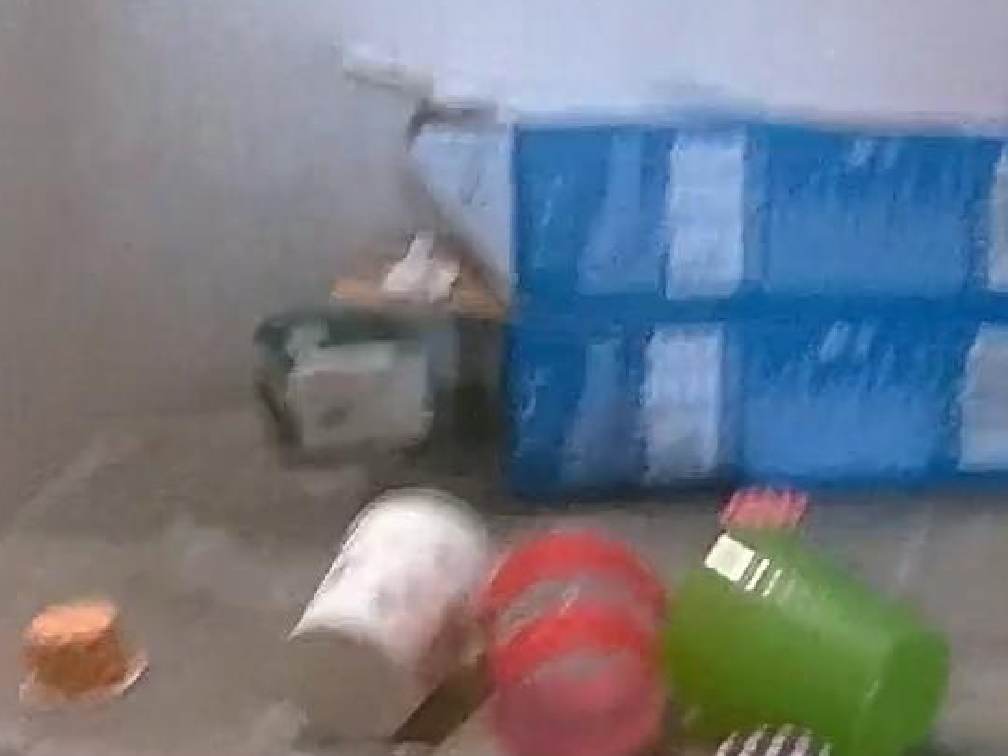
Counting items across the picture from one side, which side, right or left, should you count from for the white paper cup at (379, 634) to be counted after the green cup at (771, 634)? right
If a flashlight at the white paper cup at (379, 634) were aimed straight at the green cup at (771, 634), which way across the photo would its beam point, right or left? right
